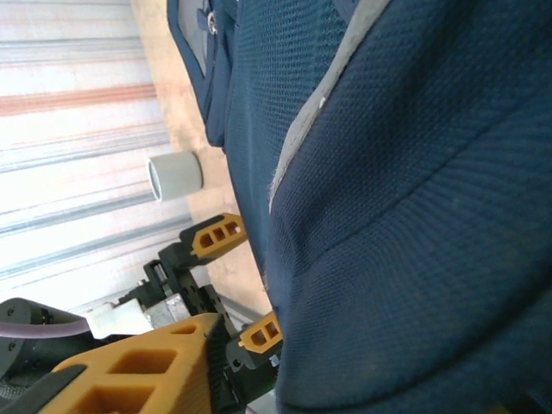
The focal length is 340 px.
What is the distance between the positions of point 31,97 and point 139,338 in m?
0.758

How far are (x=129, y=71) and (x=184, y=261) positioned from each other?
641 millimetres

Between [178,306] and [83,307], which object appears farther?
[83,307]

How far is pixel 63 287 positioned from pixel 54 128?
0.315 meters

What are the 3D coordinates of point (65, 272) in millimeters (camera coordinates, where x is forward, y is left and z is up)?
(661, 419, -131)

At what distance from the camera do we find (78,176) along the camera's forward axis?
67.6 cm

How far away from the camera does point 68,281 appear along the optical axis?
66.3 centimetres

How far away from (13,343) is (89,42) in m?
0.679

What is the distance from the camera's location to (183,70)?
20.43 inches

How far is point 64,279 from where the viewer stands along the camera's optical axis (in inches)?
25.98

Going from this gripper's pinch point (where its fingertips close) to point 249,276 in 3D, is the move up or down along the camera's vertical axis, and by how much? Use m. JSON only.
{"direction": "down", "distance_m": 0.071}

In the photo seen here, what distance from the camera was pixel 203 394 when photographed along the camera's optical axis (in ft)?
0.254

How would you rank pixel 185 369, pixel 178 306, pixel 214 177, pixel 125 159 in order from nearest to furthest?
1. pixel 185 369
2. pixel 178 306
3. pixel 214 177
4. pixel 125 159

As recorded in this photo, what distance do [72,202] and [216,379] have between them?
27.76 inches

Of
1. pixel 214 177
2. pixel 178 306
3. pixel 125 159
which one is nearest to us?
pixel 178 306

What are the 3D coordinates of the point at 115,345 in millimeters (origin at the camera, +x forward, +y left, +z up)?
(71, 35, -30)

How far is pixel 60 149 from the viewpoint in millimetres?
662

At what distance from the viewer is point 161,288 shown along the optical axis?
9.45 inches

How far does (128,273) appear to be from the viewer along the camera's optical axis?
2.347 ft

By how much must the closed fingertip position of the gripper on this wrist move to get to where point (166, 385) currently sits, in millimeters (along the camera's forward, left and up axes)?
(-36, 20, 5)

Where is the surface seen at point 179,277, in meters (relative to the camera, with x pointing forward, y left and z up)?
(0.239, 0.069, -0.050)

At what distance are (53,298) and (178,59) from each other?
0.513 meters

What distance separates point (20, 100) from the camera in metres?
0.633

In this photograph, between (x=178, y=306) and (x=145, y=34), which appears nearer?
(x=178, y=306)

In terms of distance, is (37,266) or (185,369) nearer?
(185,369)

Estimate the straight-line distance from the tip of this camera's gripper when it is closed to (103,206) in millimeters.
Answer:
704

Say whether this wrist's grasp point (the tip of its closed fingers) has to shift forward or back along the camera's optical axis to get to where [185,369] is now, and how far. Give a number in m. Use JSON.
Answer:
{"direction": "back", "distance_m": 0.030}
